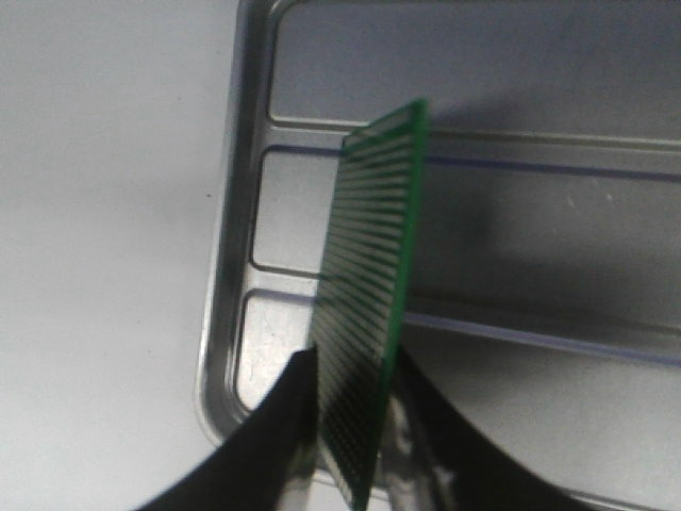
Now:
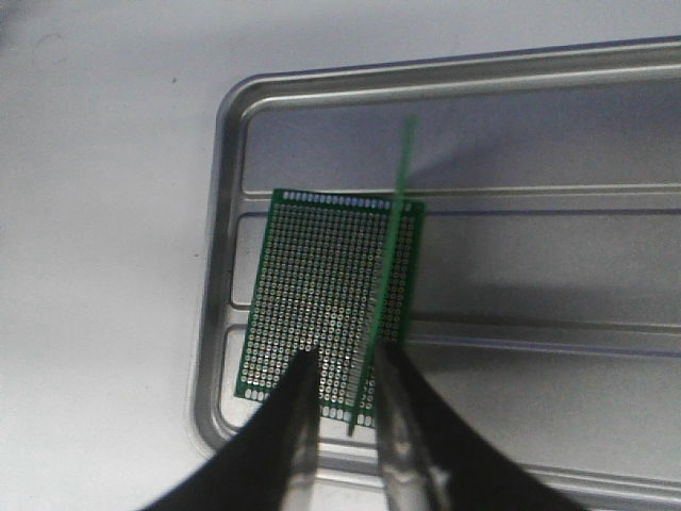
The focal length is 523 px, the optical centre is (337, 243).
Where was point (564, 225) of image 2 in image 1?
out of view
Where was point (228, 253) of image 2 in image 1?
[249, 199]
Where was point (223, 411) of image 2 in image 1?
[241, 392]
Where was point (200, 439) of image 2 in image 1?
[211, 424]
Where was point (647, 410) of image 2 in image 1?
out of view
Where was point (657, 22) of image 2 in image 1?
out of view
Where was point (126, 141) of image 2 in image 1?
[119, 35]
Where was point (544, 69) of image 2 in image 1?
out of view
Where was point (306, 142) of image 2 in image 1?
[358, 51]
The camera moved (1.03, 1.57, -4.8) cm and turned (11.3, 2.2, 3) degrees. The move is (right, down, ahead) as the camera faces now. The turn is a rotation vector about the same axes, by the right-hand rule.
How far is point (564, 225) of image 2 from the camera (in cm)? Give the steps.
Match in image 1: out of view, so can't triangulate
Estimated depth ≈ 17.6 cm
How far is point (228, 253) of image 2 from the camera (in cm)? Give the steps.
Match in image 1: (249, 199)
Lens distortion: small
With the camera's turn undone = (249, 199) rotated by (-11.3, -2.2, -3) degrees = (228, 308)
Shift in y = 308 − 253 = 55 px
Pixels from centre = 308 − 243 = 65 px
Depth = (focal length × move down − pixels from centre × move ahead) ÷ shift = (523 × 1.57 − 65 × (-4.8)) ÷ 55 = (821.11 − (-312)) ÷ 55 = 1133.11 ÷ 55 = 20.6 cm
